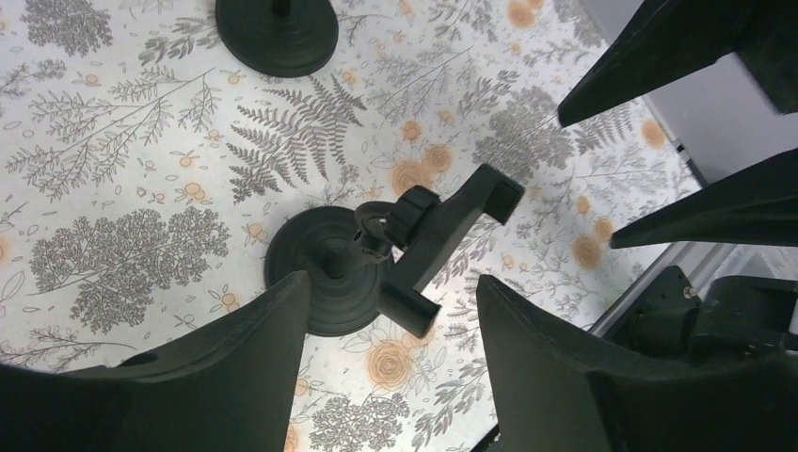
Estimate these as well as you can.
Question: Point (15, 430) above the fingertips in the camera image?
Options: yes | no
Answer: no

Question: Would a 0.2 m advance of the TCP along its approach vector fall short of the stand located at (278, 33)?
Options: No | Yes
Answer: Yes

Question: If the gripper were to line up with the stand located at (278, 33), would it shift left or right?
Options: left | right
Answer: left

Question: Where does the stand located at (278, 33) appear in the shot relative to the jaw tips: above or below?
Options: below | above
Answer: above

